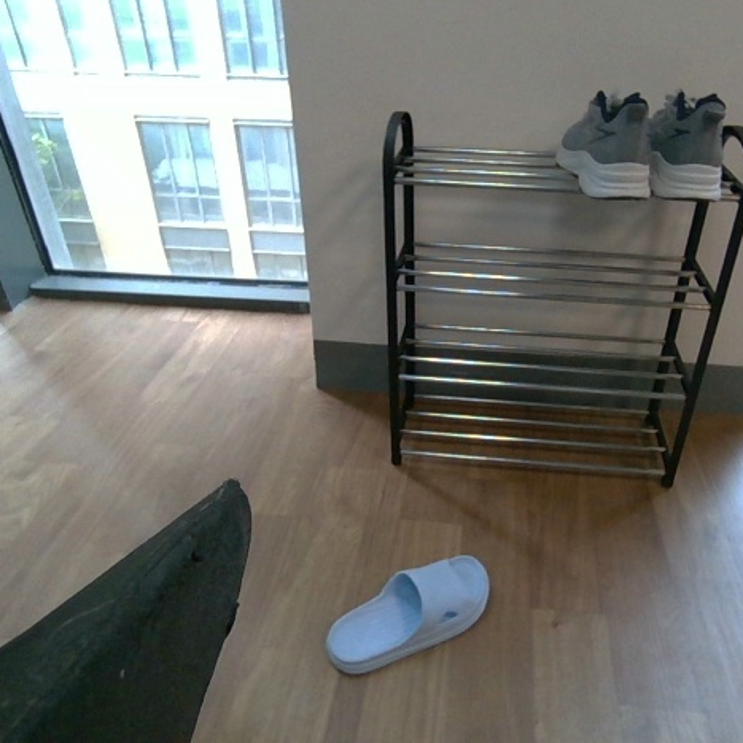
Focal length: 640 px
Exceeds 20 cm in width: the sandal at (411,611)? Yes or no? No
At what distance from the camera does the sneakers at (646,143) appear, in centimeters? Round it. ~73 cm
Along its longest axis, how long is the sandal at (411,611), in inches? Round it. ~9 in
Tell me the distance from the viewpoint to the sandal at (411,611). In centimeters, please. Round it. ~79 cm
